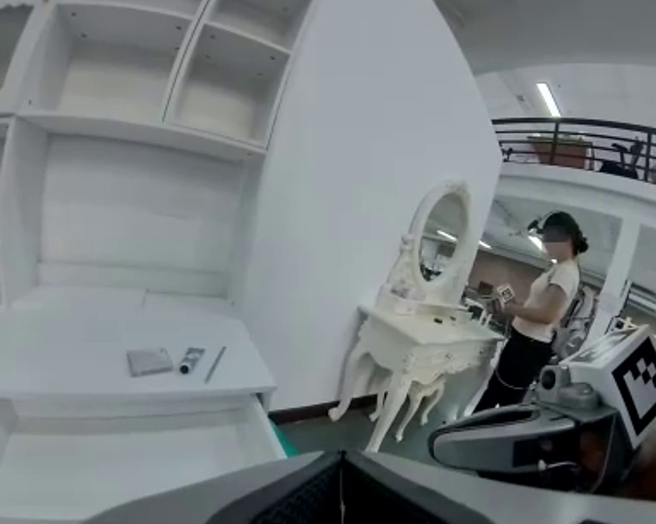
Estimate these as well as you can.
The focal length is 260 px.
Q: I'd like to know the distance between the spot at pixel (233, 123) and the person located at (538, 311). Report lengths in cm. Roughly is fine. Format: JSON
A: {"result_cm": 168}
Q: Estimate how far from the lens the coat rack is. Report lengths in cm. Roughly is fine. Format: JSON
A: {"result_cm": null}
